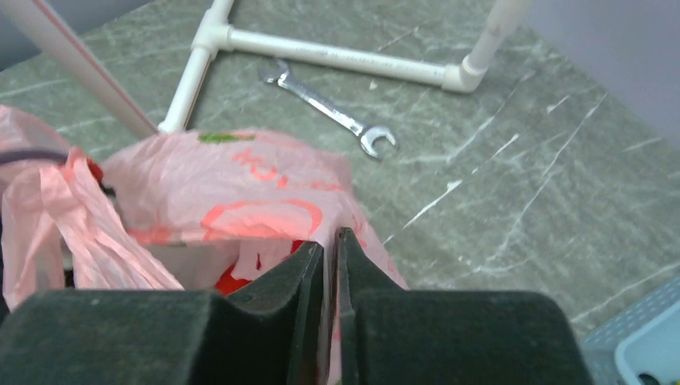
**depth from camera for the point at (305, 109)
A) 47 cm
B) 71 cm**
A

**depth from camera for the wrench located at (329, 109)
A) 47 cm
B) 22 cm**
A

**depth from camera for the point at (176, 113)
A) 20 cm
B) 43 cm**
B

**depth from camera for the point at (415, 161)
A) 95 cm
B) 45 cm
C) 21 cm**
B

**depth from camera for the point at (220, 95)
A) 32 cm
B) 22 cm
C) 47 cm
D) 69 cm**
C

